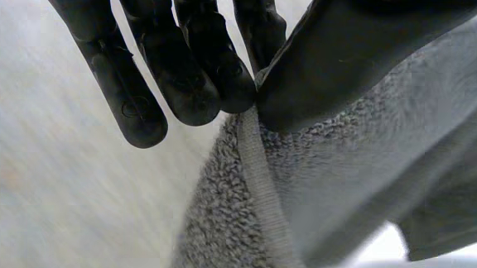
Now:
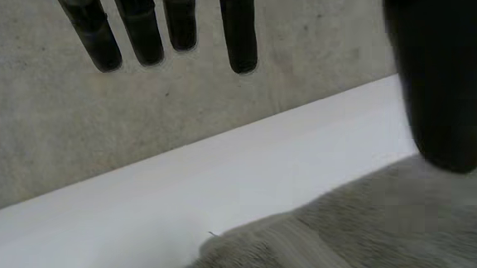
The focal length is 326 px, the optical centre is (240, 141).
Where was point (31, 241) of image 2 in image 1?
out of view
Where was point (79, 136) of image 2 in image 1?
out of view
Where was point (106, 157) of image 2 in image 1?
out of view
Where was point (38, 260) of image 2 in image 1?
out of view
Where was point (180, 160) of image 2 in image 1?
out of view
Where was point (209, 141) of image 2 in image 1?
out of view
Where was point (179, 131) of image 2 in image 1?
out of view
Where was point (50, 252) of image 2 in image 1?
out of view
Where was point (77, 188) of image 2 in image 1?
out of view
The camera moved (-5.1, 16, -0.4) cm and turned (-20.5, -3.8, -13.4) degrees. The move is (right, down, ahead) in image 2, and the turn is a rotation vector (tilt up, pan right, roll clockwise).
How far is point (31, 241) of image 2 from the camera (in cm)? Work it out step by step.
Same point in image 1: out of view, so can't triangulate
Estimated depth ≈ 37.1 cm
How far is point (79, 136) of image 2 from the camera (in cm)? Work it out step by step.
Same point in image 1: out of view, so can't triangulate
Estimated depth ≈ 53.8 cm
